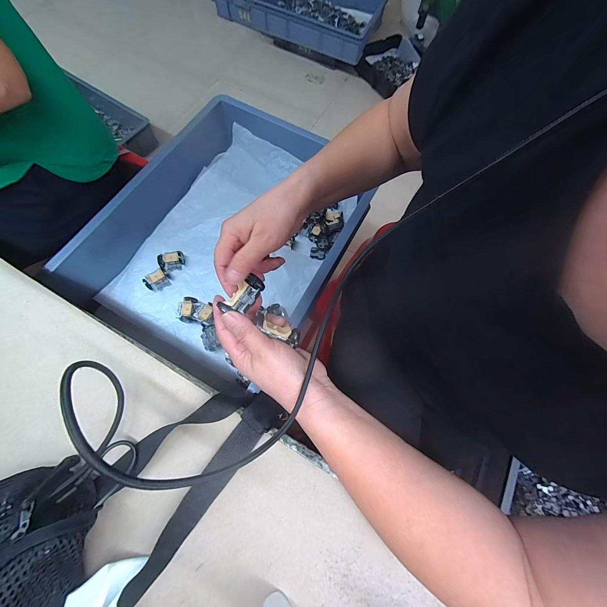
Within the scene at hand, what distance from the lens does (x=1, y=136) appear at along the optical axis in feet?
1.328

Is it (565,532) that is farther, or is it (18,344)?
(18,344)

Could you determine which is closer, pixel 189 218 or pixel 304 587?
pixel 304 587

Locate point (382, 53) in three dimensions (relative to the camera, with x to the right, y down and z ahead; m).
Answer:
(0.459, -1.454, 1.600)

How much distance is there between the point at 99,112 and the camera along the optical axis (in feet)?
4.489

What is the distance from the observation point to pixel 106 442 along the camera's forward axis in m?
0.236

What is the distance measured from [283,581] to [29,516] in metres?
0.195

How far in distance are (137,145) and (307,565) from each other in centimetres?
154.5

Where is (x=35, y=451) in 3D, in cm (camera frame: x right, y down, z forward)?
(-24.2, 13.3, 24.9)

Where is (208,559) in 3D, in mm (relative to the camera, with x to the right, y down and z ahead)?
(-80, 214, 230)

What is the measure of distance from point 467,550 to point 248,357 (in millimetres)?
215

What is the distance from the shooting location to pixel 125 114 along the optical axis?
1376 mm

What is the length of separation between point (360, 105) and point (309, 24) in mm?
443

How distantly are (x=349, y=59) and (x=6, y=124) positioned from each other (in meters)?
1.530

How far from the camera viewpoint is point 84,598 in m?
0.202

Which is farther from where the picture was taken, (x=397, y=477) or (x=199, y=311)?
(x=199, y=311)

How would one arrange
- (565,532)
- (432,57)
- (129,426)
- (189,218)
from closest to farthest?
(565,532) → (432,57) → (129,426) → (189,218)

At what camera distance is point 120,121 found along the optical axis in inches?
54.31

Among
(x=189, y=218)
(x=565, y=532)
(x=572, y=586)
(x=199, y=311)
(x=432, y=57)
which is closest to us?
(x=572, y=586)

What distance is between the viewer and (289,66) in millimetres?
1591

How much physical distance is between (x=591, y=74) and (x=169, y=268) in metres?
0.626

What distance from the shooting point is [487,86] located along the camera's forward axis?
0.162 meters

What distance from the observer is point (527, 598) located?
0.569ft
